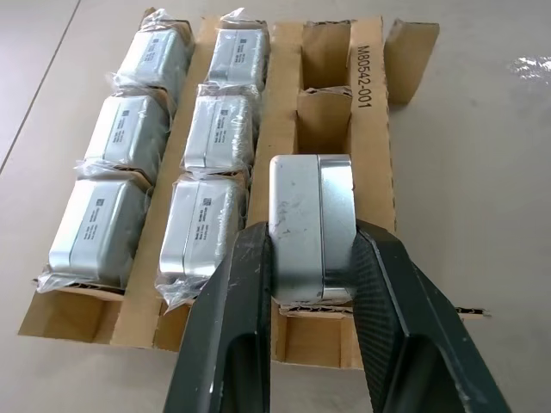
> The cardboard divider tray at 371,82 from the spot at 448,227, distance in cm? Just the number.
8
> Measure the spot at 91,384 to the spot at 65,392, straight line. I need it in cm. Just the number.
1
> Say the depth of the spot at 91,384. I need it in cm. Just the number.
15
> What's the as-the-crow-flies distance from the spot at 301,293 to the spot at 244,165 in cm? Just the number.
7
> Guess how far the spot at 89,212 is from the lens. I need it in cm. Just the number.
13
